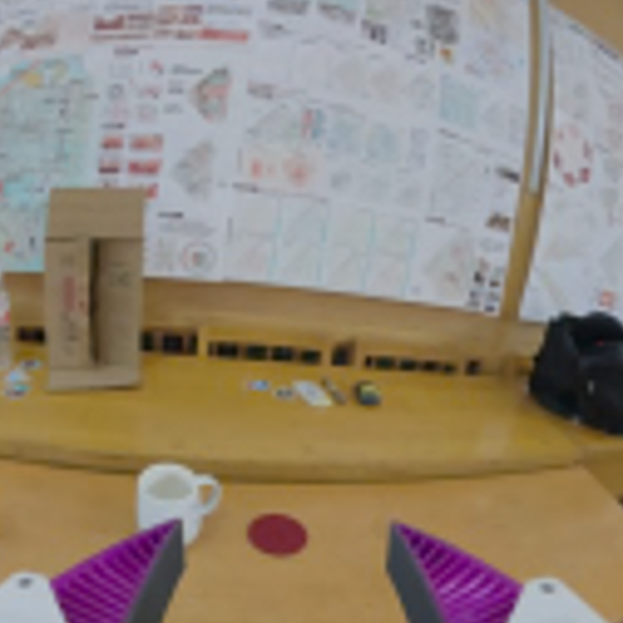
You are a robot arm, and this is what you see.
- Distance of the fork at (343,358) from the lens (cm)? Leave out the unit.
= not visible
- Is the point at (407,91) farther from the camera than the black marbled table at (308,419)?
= no black marbled table visible
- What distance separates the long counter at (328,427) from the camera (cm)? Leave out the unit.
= 83.1
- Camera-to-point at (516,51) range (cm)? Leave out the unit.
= 105.5
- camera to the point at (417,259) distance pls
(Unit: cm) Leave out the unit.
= 116.8
